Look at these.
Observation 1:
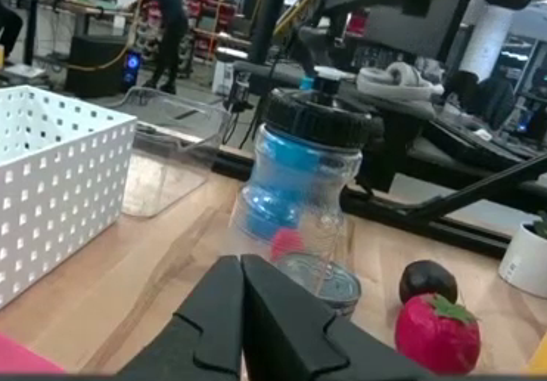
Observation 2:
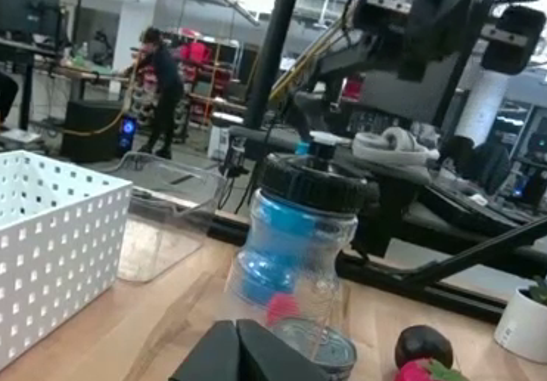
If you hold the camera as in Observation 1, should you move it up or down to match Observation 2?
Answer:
up
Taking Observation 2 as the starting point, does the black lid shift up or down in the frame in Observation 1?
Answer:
up
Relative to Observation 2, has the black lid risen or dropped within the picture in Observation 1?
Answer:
risen
